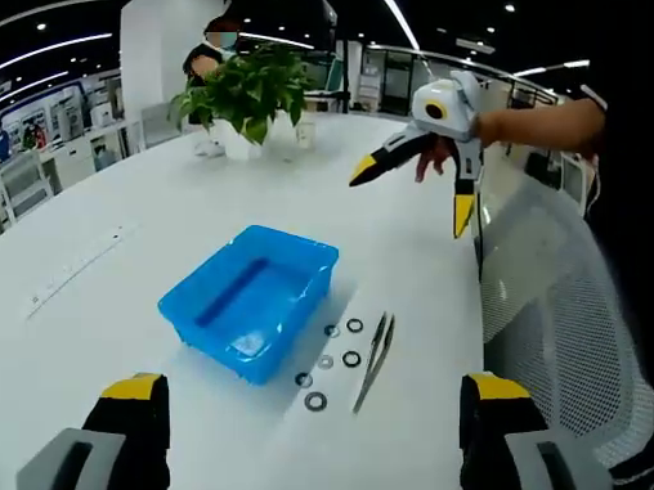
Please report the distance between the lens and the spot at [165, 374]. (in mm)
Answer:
Around 206 millimeters.
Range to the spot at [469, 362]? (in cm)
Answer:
I'd say 24.1 centimeters.
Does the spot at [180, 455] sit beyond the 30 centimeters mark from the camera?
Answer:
No
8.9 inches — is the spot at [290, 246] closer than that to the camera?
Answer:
No
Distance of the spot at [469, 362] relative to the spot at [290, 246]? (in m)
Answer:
~0.245 meters
